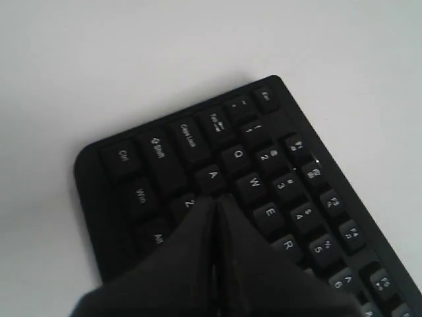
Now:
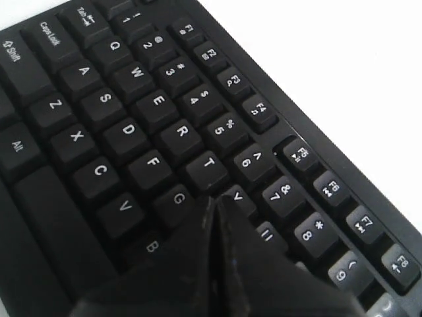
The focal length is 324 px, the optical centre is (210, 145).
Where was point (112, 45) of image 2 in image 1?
[236, 153]
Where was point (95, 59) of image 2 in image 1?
[222, 164]
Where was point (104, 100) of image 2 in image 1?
hidden
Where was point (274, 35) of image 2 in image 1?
[361, 148]
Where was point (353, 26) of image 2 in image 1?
out of view
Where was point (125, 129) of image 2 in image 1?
hidden
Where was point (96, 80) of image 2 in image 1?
[223, 186]
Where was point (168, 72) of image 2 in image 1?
[280, 187]
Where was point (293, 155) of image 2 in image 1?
[379, 286]
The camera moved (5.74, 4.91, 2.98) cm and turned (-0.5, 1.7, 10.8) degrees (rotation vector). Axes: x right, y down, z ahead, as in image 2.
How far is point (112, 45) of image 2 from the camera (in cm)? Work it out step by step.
Same point in image 1: (236, 153)
Lens distortion: small
Corrected for the turn = (236, 153) rotated by (0.5, -1.7, -10.8) degrees = (227, 146)
Shift in x = 227 − 112 = 115 px
Pixels from centre = 227 − 210 = 17 px
Depth = (focal length × move right − pixels from centre × move ahead) ÷ shift = (324 × 5.74 − 17 × 2.98) ÷ 115 = (1859.76 − 50.66) ÷ 115 = 1809.1 ÷ 115 = 15.7 cm
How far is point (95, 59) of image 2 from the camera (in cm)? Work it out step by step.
Same point in image 1: (222, 164)
Lens distortion: small
Corrected for the turn = (222, 164) rotated by (0.5, -1.7, -10.8) degrees = (216, 159)
Shift in x = 216 − 95 = 121 px
Pixels from centre = 216 − 210 = 6 px
Depth = (focal length × move right − pixels from centre × move ahead) ÷ shift = (324 × 5.74 − 6 × 2.98) ÷ 121 = (1859.76 − 17.88) ÷ 121 = 1841.88 ÷ 121 = 15.2 cm
